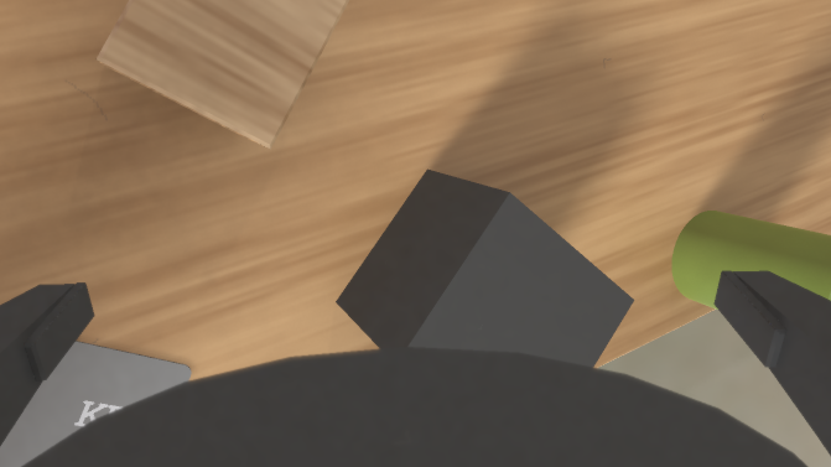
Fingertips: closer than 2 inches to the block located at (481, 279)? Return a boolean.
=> False
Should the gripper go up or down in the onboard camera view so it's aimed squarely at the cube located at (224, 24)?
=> Up.
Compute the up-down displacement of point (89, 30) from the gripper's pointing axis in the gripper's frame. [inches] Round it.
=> Up: 1 inch.
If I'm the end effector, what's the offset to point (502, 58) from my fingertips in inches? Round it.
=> Right: 2 inches; up: 0 inches; forward: 6 inches.
